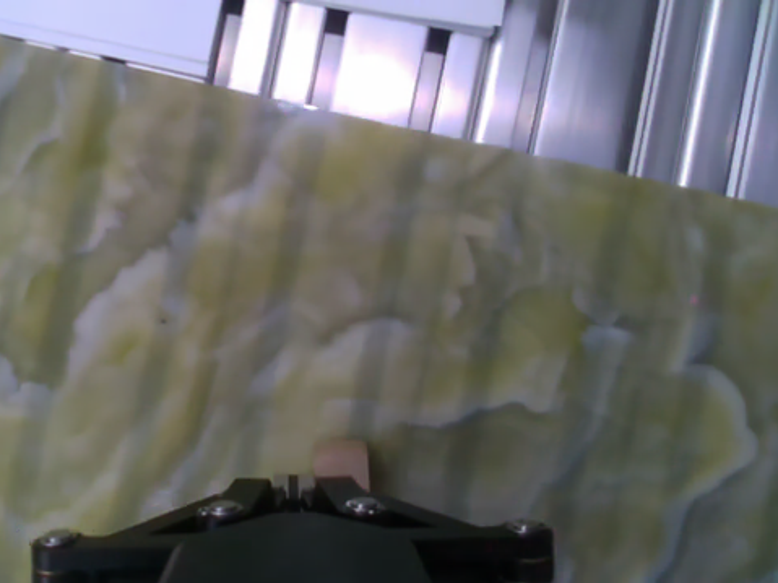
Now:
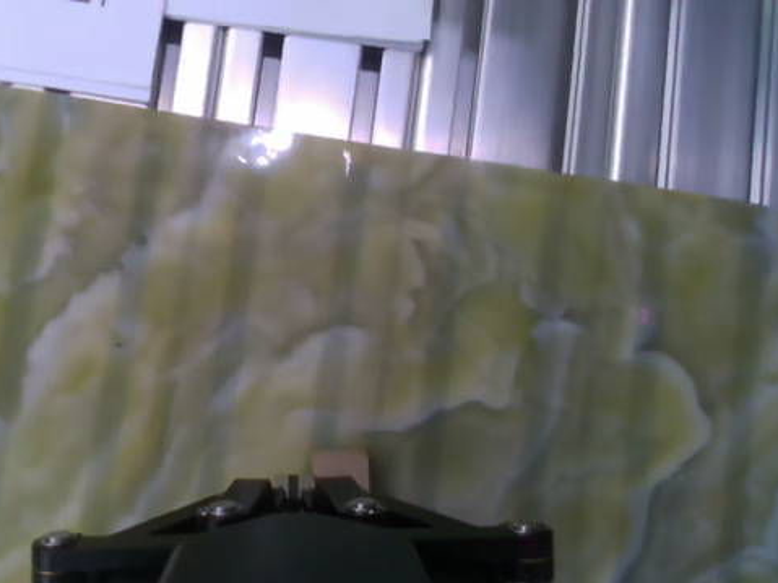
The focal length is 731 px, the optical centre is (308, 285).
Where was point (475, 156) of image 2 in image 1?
[539, 148]
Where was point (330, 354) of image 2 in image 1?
[373, 346]
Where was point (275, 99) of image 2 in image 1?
[334, 77]
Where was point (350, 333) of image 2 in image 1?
[393, 326]
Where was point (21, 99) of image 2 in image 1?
[79, 66]
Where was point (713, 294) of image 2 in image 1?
[775, 311]
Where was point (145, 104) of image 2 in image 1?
[202, 79]
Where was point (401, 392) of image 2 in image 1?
[442, 388]
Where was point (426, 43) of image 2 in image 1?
[497, 28]
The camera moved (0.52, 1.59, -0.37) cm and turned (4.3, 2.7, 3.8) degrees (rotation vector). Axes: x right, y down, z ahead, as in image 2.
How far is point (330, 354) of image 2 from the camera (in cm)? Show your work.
In image 1: (373, 346)
Lens distortion: small
Without the rotation = (373, 346) rotated by (-4.3, -2.7, -3.8) degrees = (345, 398)
Disparity in y = 398 - 354 = 44 px
Pixels from centre = 398 - 285 = 113 px
Depth = (focal length × move down - pixels from centre × move ahead) / disparity = (731 × 1.59 - 113 × (-0.37)) / 44 = (1162.29 - (-41.81)) / 44 = 1204.1 / 44 = 27.4 cm
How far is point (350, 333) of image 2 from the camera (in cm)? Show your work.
In image 1: (393, 326)
Lens distortion: small
Without the rotation = (393, 326) rotated by (-4.3, -2.7, -3.8) degrees = (363, 376)
Disparity in y = 376 - 333 = 43 px
Pixels from centre = 376 - 285 = 91 px
Depth = (focal length × move down - pixels from centre × move ahead) / disparity = (731 × 1.59 - 91 × (-0.37)) / 43 = (1162.29 - (-33.67)) / 43 = 1195.96 / 43 = 27.8 cm
